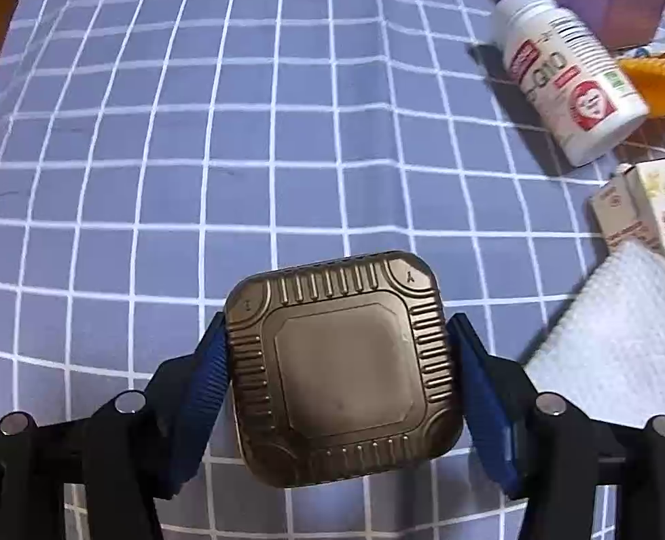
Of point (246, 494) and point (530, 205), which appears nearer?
point (246, 494)

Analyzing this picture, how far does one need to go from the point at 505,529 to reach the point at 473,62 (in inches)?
8.26

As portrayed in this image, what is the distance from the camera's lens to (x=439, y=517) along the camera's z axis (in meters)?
0.127

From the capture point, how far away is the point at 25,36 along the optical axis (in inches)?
6.41

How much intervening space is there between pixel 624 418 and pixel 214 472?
140 millimetres

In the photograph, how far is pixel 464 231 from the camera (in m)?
0.155

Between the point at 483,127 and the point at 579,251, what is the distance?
0.070m

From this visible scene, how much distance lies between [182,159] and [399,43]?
116mm

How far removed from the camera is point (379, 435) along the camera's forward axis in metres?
0.100

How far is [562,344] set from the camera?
0.424 feet

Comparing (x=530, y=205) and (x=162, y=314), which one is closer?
(x=162, y=314)

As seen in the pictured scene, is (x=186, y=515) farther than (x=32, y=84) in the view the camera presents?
No

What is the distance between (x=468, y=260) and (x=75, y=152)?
16.6cm

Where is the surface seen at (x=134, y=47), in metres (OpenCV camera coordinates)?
(-0.097, -0.104, 0.164)

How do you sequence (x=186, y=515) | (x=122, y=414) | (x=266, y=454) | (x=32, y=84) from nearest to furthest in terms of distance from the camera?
(x=122, y=414)
(x=266, y=454)
(x=186, y=515)
(x=32, y=84)

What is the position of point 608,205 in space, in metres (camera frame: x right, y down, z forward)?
(0.123, -0.026, 0.156)

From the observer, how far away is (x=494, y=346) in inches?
5.68

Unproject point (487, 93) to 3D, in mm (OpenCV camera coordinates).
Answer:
(74, -82, 176)

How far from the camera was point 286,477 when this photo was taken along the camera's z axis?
0.098 meters

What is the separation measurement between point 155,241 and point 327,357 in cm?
8.0

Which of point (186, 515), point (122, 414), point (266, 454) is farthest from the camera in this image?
point (186, 515)

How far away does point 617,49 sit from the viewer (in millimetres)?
171

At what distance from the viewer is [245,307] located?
0.107 m
